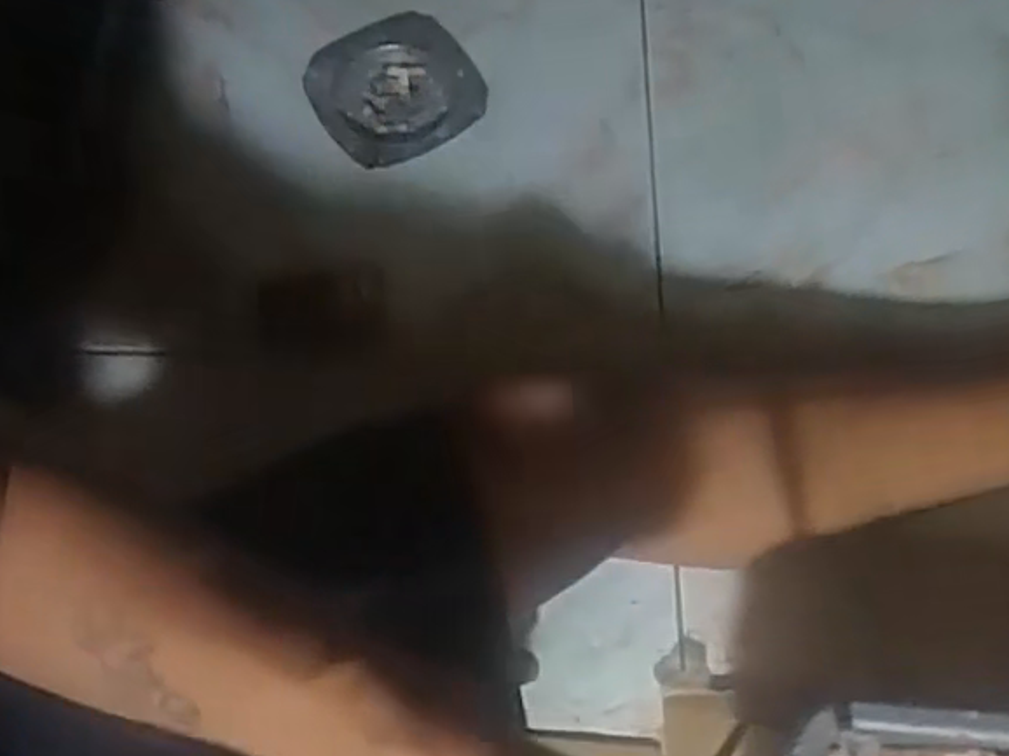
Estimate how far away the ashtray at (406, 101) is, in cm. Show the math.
Edges: (322, 126), (468, 53)
True size ≈ 12.1 cm
Size in the image = √((468 - 322)² + (126 - 53)²) = 163 px
Focal length ≈ 1030 px
Depth = focal length × true size / size in the image = 1030 × 12.1 / 163 = 76.5 cm
